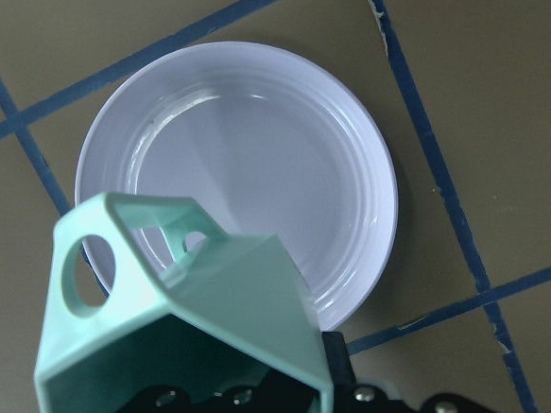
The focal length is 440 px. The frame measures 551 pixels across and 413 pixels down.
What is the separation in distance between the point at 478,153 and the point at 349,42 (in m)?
0.109

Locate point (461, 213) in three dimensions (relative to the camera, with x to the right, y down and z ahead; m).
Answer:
(0.124, 0.004, 0.291)

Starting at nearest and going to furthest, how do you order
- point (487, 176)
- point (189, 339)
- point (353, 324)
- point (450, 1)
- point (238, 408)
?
1. point (238, 408)
2. point (189, 339)
3. point (450, 1)
4. point (487, 176)
5. point (353, 324)

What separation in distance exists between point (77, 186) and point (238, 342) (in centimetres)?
20.2

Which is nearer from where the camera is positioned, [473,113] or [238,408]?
[238,408]

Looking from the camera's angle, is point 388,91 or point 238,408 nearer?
point 238,408

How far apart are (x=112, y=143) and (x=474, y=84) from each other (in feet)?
0.751

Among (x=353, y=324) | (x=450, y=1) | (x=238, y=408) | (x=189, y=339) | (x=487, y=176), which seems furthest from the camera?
(x=353, y=324)

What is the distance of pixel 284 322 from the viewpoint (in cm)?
13.6

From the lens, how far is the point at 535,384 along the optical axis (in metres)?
0.317

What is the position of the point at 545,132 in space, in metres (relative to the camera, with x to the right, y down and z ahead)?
(0.171, -0.047, 0.276)

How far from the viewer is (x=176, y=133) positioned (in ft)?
0.930

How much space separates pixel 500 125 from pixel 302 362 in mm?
227

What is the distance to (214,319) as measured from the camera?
114 millimetres

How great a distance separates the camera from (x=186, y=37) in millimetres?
274

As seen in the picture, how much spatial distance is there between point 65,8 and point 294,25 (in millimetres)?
144

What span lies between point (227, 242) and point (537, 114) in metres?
0.209

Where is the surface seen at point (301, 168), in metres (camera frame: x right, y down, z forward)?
(0.017, -0.025, 0.285)

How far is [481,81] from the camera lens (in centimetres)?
27.1

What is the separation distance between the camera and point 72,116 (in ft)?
0.949

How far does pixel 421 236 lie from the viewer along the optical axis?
29.6 cm

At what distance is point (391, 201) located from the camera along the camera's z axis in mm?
266
